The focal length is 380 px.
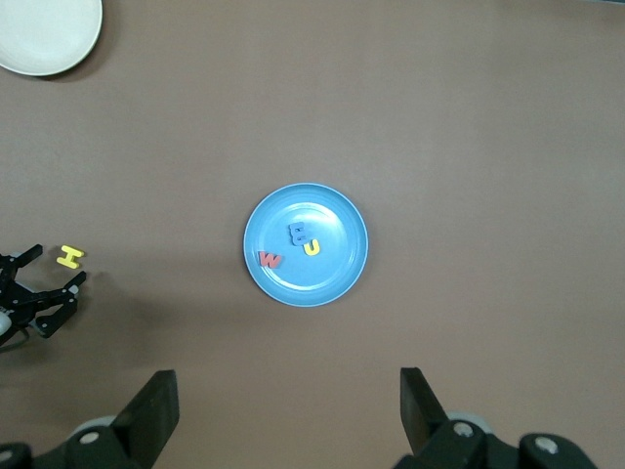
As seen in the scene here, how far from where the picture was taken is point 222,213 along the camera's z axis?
2.011 ft

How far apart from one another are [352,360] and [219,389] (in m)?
0.23

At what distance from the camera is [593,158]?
64.5 centimetres

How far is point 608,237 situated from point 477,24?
43.2 centimetres

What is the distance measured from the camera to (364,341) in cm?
64.1

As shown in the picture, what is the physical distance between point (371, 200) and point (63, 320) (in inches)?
19.65

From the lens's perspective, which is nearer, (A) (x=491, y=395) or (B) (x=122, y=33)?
(B) (x=122, y=33)

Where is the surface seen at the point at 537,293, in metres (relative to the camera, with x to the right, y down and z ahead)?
(0.390, 0.100, 0.655)

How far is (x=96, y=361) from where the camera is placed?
61.5 centimetres

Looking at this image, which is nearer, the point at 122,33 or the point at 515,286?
the point at 122,33

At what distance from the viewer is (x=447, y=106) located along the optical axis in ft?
2.05

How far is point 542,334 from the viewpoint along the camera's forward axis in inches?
26.00

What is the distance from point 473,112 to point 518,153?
105mm

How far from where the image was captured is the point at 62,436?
0.62 m

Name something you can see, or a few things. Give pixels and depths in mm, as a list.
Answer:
- cream-white plate [44,40]: 571 mm
- sky blue plate [342,278]: 619 mm

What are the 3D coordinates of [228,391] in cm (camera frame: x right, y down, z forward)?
(-14.5, 26.1, 63.2)

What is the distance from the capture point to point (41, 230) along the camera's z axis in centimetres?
59.6
